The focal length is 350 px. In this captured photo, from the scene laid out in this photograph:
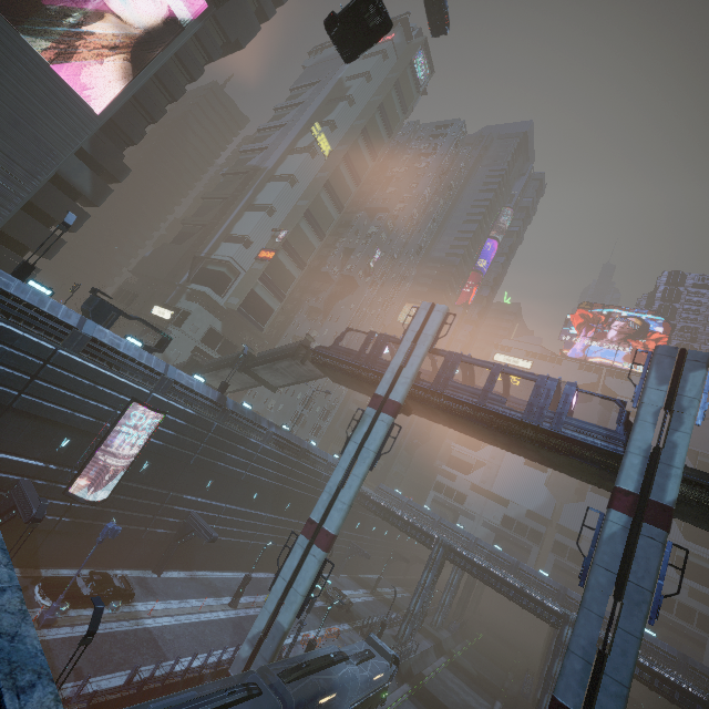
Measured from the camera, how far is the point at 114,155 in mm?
30625

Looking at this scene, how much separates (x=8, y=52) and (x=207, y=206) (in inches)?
1526

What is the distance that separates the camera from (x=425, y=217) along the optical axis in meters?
74.4

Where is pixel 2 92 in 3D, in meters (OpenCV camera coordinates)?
(-22.74, -16.94, 22.92)

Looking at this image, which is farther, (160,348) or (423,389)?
(160,348)

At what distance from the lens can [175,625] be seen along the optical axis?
23.2m

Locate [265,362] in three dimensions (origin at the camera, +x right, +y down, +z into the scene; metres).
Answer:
(-8.46, 0.79, 33.62)

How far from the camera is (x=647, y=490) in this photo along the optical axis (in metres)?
15.9

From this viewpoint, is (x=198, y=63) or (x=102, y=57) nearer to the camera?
(x=198, y=63)

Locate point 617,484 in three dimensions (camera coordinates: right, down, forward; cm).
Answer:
(1236, 612, 1666)

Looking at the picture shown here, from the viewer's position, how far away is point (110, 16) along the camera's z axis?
40.0m

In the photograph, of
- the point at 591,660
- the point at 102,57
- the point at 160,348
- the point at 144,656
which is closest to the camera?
the point at 591,660

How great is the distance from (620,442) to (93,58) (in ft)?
201

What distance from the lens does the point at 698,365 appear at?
1752 cm

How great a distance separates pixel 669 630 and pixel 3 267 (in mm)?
98658

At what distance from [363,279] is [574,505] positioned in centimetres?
6132

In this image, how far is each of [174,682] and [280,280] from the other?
1706 inches

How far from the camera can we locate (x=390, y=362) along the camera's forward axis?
88.6 feet

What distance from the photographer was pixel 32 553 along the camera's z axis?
2114cm

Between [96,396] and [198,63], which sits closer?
[96,396]

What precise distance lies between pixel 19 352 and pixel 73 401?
3.79 meters

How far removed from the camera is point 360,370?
28.1 m

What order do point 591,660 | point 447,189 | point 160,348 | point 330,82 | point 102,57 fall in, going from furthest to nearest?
1. point 447,189
2. point 330,82
3. point 102,57
4. point 160,348
5. point 591,660
